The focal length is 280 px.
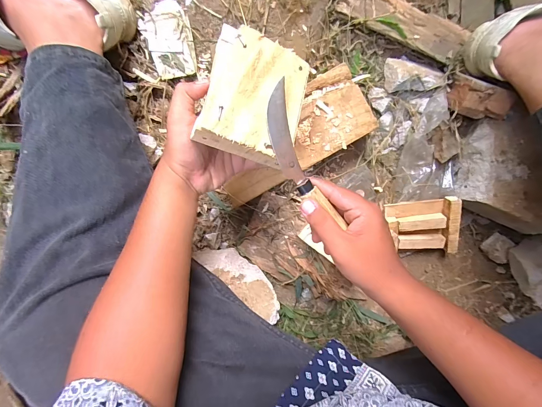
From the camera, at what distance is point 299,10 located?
1.613ft

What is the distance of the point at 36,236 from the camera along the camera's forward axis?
0.968 feet

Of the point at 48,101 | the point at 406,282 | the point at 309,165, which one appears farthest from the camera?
the point at 309,165

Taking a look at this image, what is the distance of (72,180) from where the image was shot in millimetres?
325

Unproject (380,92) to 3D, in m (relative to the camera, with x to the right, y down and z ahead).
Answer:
(0.195, -0.199, 0.506)

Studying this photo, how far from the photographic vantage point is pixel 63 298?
270 mm

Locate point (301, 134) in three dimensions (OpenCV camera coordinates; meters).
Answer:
(0.049, -0.111, 0.456)

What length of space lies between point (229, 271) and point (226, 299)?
0.09 metres

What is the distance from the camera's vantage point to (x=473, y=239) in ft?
1.78

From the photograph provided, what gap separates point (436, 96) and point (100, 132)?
0.53 m

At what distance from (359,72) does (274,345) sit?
45.8cm

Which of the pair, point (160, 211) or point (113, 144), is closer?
point (160, 211)

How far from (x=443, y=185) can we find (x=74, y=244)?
0.56m

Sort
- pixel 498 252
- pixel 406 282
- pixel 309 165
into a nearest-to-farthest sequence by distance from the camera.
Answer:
1. pixel 406 282
2. pixel 309 165
3. pixel 498 252

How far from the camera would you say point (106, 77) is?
0.40 m

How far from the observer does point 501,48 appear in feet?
1.28

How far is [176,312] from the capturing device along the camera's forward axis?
26.9 cm

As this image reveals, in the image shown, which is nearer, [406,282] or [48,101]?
[406,282]

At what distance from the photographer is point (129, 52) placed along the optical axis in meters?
0.48

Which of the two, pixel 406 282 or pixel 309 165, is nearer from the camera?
pixel 406 282

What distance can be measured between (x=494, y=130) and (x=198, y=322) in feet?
1.74

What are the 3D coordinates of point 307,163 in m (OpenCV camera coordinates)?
(0.059, -0.065, 0.457)

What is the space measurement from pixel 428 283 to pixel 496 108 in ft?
1.08
